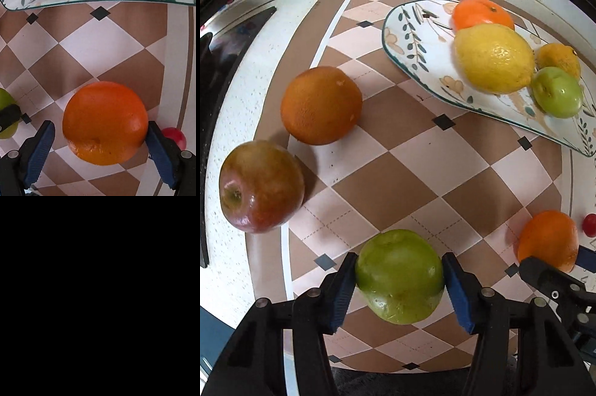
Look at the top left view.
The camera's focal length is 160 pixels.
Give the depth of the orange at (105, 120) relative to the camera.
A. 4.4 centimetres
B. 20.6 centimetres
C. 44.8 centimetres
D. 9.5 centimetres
D
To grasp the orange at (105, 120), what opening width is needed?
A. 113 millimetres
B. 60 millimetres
B
